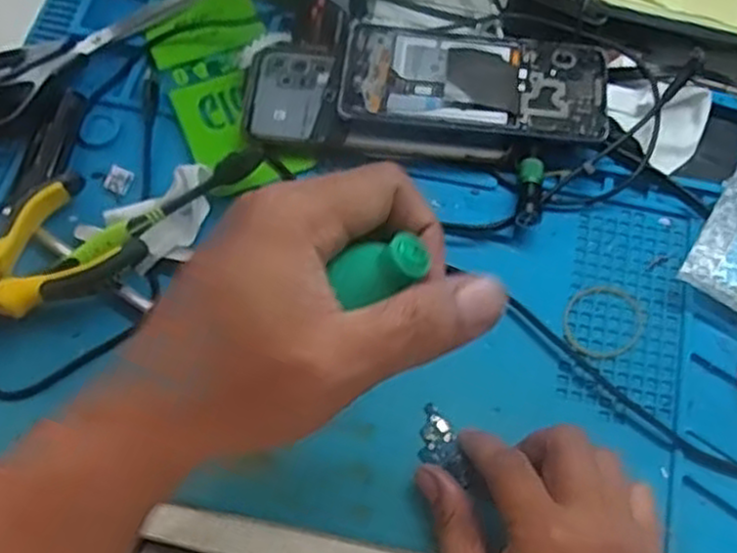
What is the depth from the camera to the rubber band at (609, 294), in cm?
42.7
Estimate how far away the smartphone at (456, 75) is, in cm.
45.1
